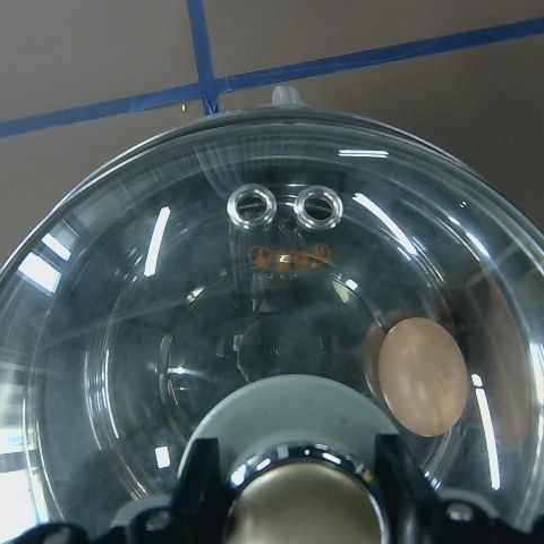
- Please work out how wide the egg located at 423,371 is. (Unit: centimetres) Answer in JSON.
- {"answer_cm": 4.2}
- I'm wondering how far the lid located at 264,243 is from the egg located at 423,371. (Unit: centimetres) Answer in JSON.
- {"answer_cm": 9.6}
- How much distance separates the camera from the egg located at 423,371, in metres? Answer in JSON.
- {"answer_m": 0.245}
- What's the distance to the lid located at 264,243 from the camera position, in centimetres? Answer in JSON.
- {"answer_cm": 25.7}
